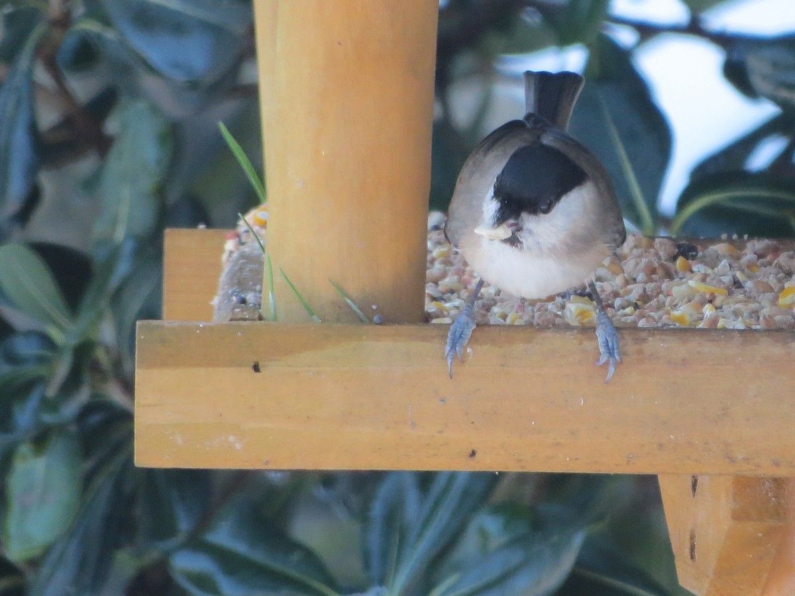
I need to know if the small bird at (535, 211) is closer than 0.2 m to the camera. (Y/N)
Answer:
N
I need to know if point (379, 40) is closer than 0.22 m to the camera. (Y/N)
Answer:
N
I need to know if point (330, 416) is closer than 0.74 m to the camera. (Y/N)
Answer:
Y
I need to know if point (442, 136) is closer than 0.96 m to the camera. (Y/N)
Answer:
Y
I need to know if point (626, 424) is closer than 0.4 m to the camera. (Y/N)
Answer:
Y
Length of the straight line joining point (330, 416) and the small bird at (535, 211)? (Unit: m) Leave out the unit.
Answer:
0.086
